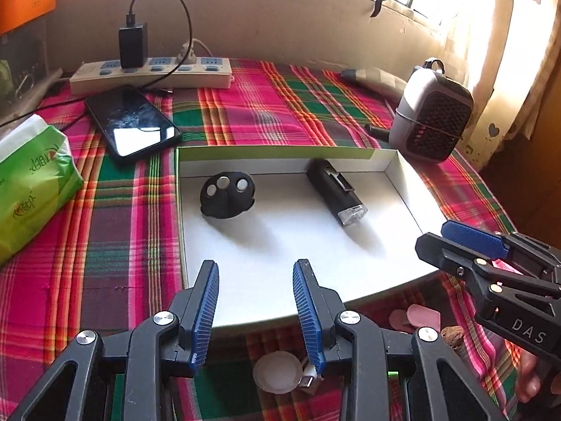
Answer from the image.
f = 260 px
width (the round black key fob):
4.3 cm
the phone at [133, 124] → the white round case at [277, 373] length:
27.2 cm
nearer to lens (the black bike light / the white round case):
The white round case
